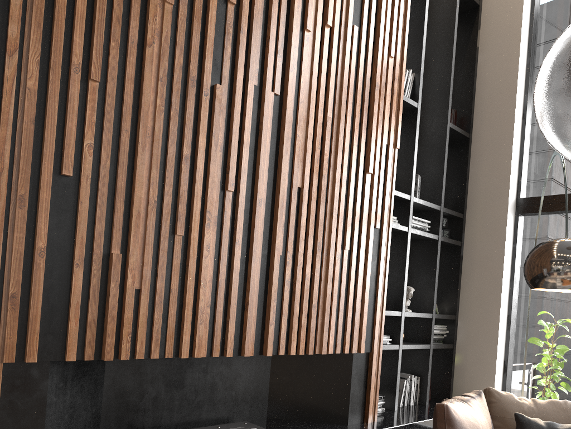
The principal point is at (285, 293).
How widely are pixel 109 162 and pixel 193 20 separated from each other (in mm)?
933

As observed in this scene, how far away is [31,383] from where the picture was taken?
2167 millimetres

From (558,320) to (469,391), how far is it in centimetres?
105

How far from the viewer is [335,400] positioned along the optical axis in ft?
12.0

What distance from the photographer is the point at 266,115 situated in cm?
293

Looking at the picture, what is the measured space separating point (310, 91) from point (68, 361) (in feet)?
7.22

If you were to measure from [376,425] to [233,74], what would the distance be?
8.62ft

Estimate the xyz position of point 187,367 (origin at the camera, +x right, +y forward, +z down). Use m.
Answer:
(-0.64, 3.19, 0.48)

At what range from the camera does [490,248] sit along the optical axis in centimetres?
475

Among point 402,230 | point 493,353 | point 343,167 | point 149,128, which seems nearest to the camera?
point 149,128

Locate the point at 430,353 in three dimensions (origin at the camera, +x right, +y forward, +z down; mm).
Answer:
(1372, 4627, 560)

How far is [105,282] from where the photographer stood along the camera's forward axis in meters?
2.35

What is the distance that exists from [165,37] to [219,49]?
1.15 feet

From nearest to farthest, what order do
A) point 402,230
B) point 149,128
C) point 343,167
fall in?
point 149,128, point 343,167, point 402,230

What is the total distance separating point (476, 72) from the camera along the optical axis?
4.97 m

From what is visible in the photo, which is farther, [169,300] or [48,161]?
[169,300]

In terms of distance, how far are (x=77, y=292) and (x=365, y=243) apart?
2126 mm

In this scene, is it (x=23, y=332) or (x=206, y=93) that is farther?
(x=206, y=93)

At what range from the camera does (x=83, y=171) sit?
224 cm

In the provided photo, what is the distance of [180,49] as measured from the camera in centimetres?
255

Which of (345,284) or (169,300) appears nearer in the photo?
(169,300)

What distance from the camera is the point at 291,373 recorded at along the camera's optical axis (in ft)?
12.1

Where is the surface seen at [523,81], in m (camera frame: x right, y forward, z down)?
(2.32, 4.76, -2.07)
